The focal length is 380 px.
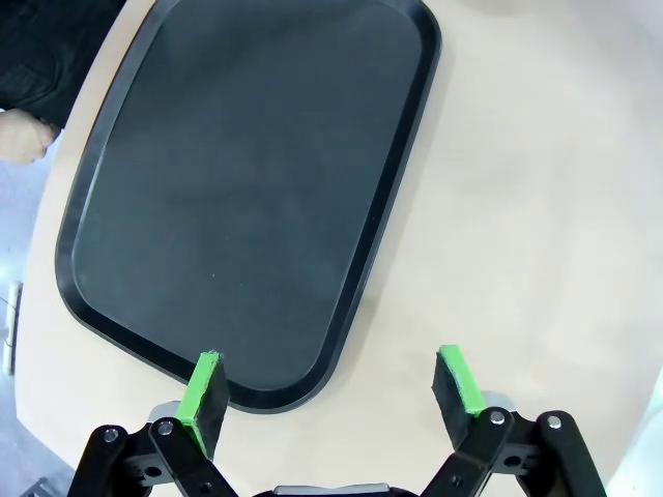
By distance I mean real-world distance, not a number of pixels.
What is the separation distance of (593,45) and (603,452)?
0.351m

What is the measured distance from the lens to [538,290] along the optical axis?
237mm

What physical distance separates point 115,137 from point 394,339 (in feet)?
0.939

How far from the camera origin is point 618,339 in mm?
226

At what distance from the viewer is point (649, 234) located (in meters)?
0.224

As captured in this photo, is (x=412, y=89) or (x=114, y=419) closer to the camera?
(x=412, y=89)

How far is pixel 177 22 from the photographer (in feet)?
0.919

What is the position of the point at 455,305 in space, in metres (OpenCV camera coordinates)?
(0.086, 0.035, 0.246)

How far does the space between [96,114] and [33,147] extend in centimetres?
19.6

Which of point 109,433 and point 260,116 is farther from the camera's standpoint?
point 260,116

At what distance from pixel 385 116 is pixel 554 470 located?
237 millimetres

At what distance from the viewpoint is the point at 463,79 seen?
0.248 meters

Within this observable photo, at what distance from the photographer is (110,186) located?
282 mm

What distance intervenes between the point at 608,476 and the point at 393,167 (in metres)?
0.327

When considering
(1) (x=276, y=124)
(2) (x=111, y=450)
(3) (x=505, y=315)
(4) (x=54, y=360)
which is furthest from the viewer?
(4) (x=54, y=360)

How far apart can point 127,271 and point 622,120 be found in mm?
429

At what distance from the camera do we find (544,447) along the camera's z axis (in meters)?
0.081

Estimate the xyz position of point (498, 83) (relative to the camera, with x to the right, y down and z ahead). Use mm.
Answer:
(128, -131, 244)

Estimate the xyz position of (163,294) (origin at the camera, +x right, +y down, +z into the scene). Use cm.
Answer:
(-13.0, 3.0, 27.1)

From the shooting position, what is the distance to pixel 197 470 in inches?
3.02

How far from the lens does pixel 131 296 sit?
0.275 metres

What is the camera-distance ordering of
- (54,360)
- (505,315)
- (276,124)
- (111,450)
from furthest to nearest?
(54,360)
(276,124)
(505,315)
(111,450)

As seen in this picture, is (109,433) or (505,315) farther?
(505,315)
